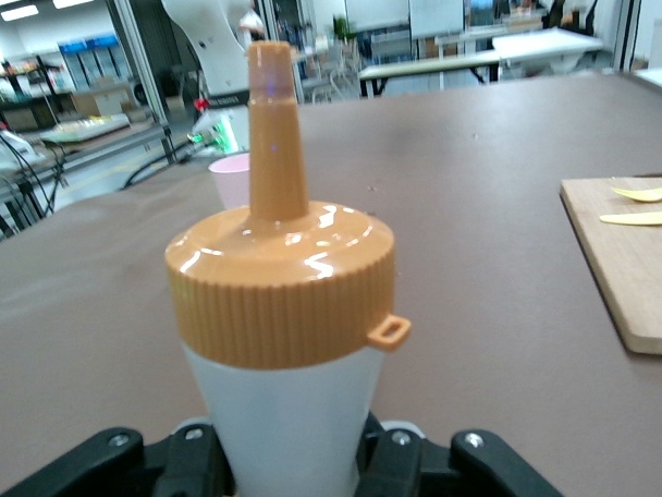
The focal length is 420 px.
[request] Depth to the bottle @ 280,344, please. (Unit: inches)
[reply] ~3.0 in.
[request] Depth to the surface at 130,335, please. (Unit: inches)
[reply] ~16.4 in.
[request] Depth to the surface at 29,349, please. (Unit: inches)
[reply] ~16.6 in.
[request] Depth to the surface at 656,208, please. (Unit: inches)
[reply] ~17.6 in.
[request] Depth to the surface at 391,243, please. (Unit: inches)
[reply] ~3.4 in.
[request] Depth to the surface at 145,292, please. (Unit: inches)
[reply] ~19.3 in.
